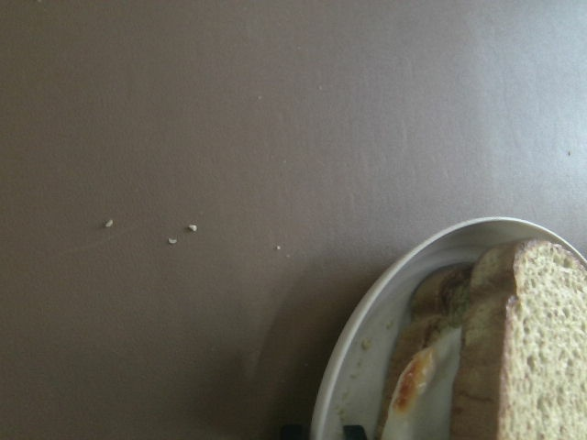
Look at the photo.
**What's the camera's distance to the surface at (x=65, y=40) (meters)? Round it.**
0.14 meters

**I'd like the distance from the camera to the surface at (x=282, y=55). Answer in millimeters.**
181 millimeters

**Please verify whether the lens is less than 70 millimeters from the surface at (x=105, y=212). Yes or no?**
no

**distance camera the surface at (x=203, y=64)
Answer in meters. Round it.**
0.17 meters

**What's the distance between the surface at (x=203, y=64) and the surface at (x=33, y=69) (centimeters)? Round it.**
6 centimeters

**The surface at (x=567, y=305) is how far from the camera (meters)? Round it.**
0.18 meters

